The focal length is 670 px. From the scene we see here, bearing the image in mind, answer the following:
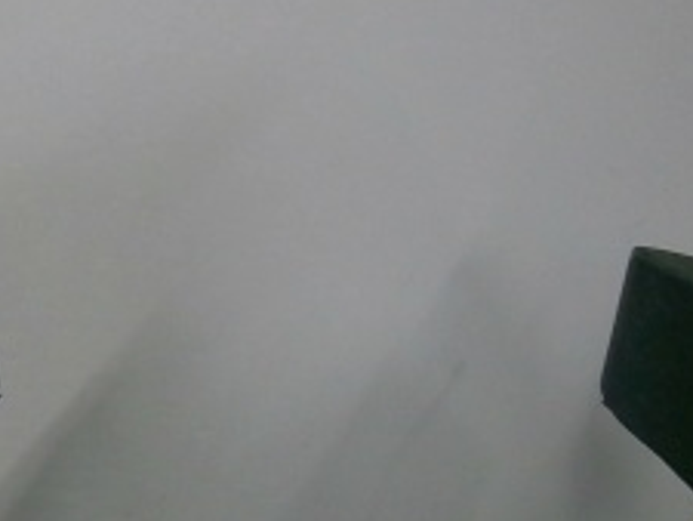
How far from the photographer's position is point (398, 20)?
6.60 inches

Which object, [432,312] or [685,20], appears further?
[685,20]

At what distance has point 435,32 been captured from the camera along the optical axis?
0.167 m

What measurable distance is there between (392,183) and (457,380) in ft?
0.145

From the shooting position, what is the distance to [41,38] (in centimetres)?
15.4

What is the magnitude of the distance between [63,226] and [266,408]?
56 mm

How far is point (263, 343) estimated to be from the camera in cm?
12.4

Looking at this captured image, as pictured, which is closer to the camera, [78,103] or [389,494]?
[389,494]

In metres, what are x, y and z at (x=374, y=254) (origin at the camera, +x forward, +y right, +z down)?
(0.136, 0.005, -0.001)

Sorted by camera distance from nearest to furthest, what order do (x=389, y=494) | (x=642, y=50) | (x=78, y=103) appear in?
(x=389, y=494), (x=78, y=103), (x=642, y=50)

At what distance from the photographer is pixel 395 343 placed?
0.416 feet

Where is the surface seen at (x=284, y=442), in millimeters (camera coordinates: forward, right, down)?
(115, -11, 32)

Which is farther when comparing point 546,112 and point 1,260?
point 546,112

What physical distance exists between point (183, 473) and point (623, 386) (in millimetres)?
69

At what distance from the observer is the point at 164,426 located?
11.4 cm

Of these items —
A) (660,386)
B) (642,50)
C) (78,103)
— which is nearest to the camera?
(660,386)

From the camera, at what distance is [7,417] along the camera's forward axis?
0.111 metres

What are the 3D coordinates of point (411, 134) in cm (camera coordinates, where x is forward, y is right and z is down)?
(15.1, 1.4, -2.8)

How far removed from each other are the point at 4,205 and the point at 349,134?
0.247 feet

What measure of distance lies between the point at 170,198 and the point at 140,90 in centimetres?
3.1

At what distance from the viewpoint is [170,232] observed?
5.23 inches

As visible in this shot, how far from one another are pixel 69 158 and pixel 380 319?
0.074 metres

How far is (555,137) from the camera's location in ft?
0.509
